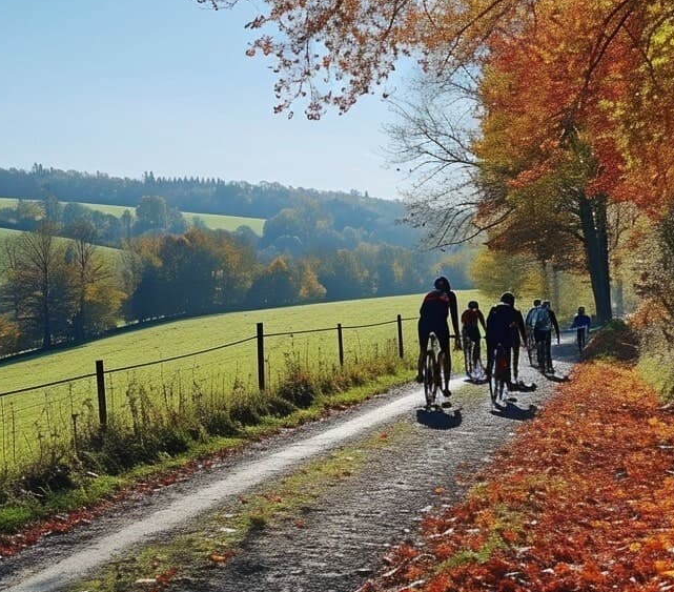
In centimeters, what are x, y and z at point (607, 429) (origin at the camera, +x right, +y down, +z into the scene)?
(395, 196, 1102)

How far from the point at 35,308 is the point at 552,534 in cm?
7065

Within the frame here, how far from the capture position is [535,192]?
28.1m

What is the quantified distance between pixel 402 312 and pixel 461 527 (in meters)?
72.8

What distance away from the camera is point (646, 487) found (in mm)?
7672

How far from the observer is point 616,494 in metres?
7.42

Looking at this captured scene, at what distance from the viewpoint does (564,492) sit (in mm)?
7417

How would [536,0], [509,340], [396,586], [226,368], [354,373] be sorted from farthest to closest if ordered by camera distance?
[226,368]
[354,373]
[509,340]
[536,0]
[396,586]

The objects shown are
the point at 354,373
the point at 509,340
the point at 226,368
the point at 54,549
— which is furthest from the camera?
the point at 226,368

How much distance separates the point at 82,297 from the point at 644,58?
6847 centimetres

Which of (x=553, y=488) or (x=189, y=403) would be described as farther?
(x=189, y=403)

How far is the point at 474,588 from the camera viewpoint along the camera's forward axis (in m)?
4.92

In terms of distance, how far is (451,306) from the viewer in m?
12.9

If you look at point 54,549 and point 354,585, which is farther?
point 54,549

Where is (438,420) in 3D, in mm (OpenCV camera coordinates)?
(1698, 2075, 12429)

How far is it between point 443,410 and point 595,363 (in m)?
10.4

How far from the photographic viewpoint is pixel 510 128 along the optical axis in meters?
18.7

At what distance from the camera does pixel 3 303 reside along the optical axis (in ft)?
238

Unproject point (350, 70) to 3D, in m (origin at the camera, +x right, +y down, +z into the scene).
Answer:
(0.20, -3.34, 10.95)

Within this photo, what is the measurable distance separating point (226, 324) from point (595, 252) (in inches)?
1881

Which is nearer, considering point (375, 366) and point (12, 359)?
point (375, 366)

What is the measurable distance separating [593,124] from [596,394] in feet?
20.2

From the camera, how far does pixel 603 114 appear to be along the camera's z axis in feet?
53.0
